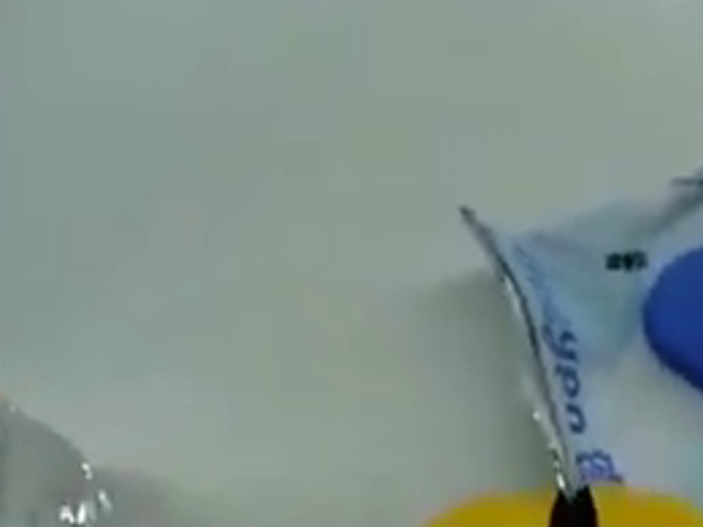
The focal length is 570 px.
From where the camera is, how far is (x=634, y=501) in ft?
0.289

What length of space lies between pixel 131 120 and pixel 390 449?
0.189m

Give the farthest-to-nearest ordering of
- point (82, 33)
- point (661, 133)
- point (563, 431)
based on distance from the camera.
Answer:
point (82, 33), point (661, 133), point (563, 431)

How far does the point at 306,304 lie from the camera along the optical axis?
0.602 feet

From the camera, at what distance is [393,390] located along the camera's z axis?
0.533ft

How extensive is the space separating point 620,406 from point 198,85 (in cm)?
22.1

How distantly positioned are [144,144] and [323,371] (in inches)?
5.35

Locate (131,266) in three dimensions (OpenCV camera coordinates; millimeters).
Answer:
(-84, 2, 204)

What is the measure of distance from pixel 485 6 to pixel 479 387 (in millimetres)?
192

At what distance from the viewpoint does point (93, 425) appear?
173mm

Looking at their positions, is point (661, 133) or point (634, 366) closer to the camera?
point (634, 366)

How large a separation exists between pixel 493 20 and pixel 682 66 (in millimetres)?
93

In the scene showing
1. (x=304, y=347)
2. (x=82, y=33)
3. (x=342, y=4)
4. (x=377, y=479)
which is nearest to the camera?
(x=377, y=479)

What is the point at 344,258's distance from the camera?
19.0 cm

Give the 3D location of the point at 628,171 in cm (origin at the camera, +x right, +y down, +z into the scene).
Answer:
(10.0, -3.4, 19.1)

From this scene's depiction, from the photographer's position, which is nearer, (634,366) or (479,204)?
(634,366)

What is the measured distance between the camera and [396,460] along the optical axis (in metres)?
0.151

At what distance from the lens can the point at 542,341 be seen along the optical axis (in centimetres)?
14.0

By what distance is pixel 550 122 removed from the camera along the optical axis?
20.9 centimetres

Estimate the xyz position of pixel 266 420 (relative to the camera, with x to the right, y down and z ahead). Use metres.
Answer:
(-0.027, 0.045, 0.165)

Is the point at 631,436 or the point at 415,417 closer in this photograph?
the point at 631,436

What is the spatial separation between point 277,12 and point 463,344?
0.669 feet

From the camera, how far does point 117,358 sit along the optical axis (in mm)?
185
